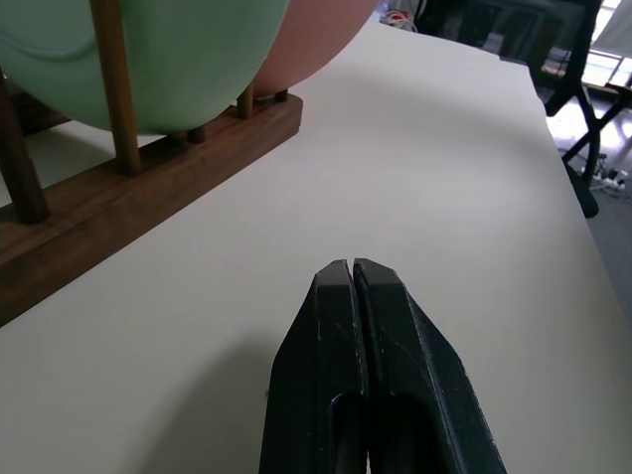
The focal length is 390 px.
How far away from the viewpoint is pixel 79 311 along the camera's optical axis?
13.0 centimetres

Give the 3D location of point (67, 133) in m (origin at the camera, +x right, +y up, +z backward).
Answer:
(-0.136, 0.057, -0.212)

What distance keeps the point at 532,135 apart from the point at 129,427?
0.358m

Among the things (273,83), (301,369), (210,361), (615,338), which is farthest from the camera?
(273,83)

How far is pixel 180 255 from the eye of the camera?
158 mm

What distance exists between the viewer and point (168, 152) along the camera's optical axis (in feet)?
0.571

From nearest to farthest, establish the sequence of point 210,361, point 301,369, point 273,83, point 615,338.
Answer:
1. point 301,369
2. point 210,361
3. point 615,338
4. point 273,83

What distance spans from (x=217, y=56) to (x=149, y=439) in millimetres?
121

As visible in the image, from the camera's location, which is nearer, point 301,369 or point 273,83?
point 301,369

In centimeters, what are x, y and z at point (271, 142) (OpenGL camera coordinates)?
(-2.6, 5.7, -23.4)

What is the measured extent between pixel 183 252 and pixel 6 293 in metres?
0.060

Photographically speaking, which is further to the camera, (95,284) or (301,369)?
(95,284)

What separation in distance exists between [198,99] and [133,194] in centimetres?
4.4

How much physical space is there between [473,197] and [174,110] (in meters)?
0.170

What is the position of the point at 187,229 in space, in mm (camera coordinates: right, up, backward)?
(-57, 3, -172)

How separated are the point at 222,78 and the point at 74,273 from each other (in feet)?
0.292

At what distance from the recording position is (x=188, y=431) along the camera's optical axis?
10.4 cm

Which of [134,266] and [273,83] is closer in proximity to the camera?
[134,266]

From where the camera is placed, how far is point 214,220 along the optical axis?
180 mm

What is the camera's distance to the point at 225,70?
14.1cm

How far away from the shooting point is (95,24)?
0.379 feet

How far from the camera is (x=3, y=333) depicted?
4.72 inches

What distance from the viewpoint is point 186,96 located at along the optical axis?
0.145 metres
